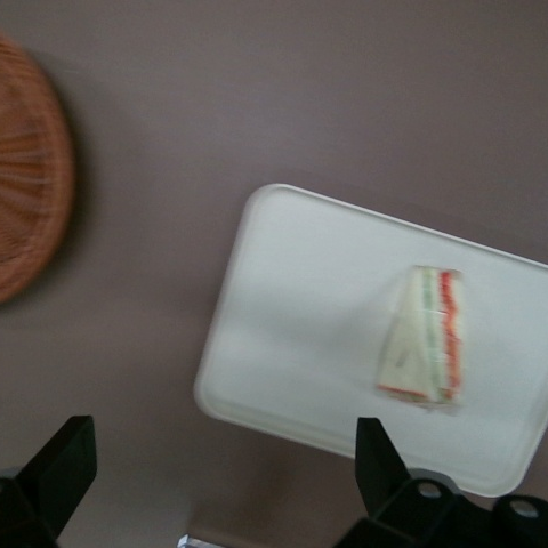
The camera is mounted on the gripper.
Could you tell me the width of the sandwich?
7.5 centimeters
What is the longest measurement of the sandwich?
Around 14.8 centimeters long.
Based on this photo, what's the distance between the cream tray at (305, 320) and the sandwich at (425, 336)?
My estimate is 12.5 centimeters.
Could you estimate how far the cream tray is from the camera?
47.9 centimeters, roughly.
